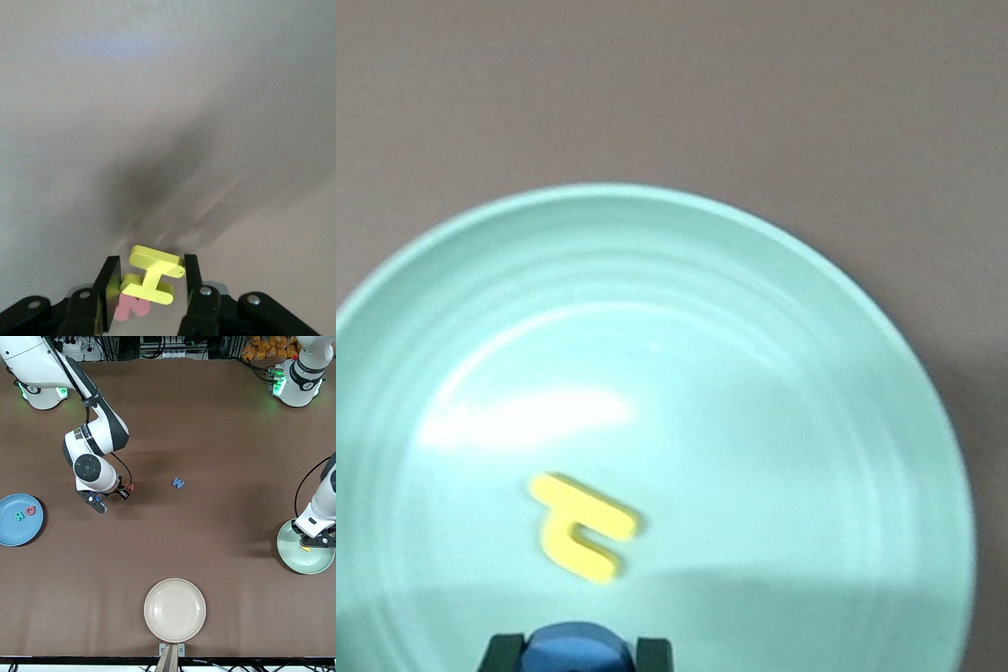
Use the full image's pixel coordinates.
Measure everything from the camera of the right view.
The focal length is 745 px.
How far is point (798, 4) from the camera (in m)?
0.215
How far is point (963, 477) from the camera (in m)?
0.187
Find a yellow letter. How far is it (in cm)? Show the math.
Location: (582, 525)
Endpoints: (556, 563), (592, 491)
Size in the image = √((592 - 556)² + (563 - 491)²) = 80 px
Actual size ≈ 2.5 cm
Depth = focal length · actual size / size in the image = 745 · 2.5 / 80 = 23.3 cm
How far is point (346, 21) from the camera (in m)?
0.239
